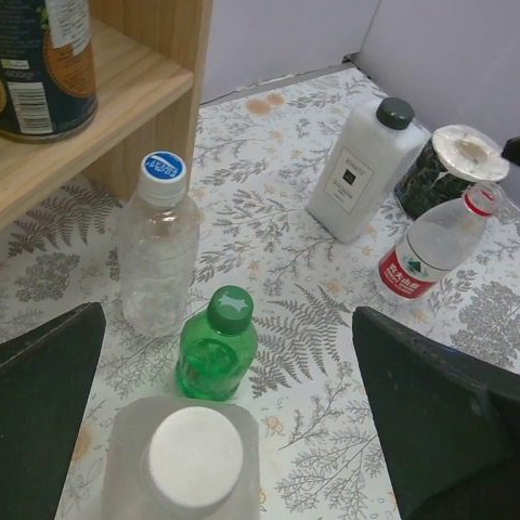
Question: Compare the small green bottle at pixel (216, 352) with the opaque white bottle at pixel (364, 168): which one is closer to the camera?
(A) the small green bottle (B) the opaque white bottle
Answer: (A)

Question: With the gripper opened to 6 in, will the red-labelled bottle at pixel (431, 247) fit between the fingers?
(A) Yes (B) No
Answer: (A)

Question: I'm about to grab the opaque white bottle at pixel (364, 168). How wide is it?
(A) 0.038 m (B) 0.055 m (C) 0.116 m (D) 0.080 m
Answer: (D)

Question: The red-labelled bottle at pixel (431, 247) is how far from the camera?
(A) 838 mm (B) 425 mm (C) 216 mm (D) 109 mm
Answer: (B)

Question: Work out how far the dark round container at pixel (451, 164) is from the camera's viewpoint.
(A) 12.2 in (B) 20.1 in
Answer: (B)

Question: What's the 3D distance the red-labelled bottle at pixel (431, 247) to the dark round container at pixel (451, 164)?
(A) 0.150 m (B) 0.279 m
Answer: (A)

